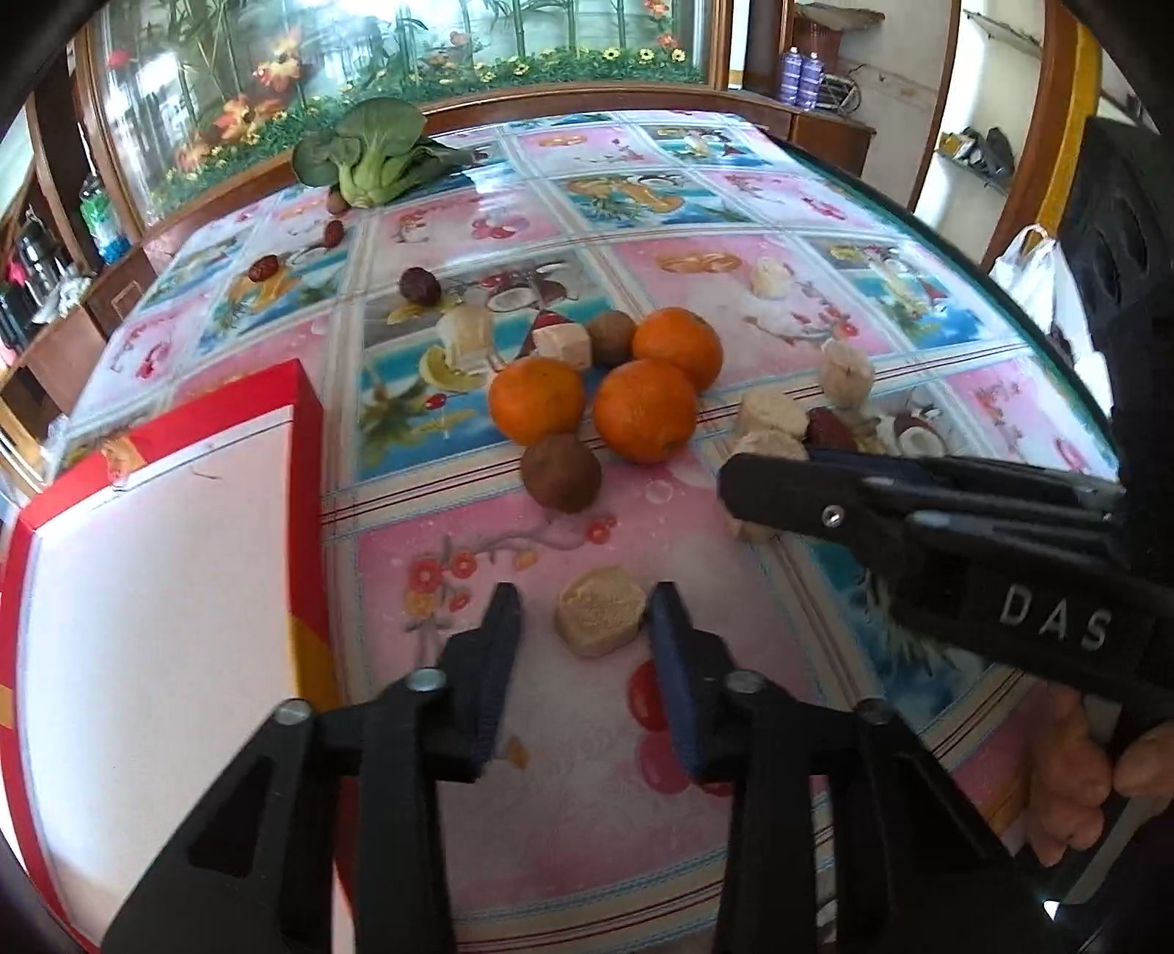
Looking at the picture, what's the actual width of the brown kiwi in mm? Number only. 23
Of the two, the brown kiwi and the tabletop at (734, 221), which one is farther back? tabletop
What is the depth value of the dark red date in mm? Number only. 147
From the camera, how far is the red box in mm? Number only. 147
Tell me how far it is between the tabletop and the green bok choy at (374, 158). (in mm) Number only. 296
